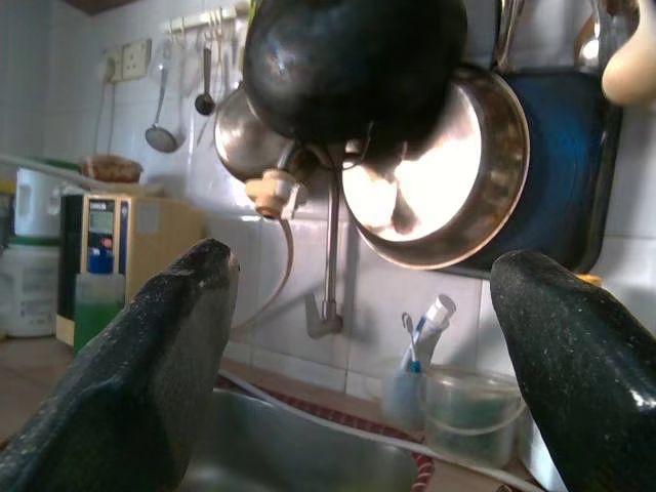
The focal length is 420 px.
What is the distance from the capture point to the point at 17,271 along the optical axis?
79.3 centimetres

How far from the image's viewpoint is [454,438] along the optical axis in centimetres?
46.1

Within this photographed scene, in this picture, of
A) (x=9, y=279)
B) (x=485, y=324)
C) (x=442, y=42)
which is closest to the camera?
(x=442, y=42)

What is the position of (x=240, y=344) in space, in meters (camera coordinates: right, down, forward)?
(-0.165, 0.197, 0.763)

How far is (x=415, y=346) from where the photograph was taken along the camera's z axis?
0.53 m

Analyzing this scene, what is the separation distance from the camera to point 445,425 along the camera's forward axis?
46.6 centimetres

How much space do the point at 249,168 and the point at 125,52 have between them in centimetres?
58.4

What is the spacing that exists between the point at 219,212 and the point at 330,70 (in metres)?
0.41

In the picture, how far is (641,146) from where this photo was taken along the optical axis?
481 millimetres

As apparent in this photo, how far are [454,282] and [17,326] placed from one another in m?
0.81

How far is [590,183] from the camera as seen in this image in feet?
1.52

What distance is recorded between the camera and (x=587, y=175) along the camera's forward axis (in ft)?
1.51

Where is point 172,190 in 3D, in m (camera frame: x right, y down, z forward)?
(-0.328, -0.101, 0.860)

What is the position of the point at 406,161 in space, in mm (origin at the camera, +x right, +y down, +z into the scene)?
(99, -100, 531)

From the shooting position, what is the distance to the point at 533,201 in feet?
1.58

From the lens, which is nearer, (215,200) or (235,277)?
(235,277)

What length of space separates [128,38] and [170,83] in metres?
0.20

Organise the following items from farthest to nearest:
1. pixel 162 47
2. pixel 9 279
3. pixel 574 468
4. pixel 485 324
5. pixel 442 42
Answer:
pixel 162 47, pixel 9 279, pixel 485 324, pixel 442 42, pixel 574 468

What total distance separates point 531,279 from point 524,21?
583mm

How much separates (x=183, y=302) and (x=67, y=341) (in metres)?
0.82

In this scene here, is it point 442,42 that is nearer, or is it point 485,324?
point 442,42

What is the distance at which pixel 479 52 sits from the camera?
0.56 metres

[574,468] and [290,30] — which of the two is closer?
[574,468]
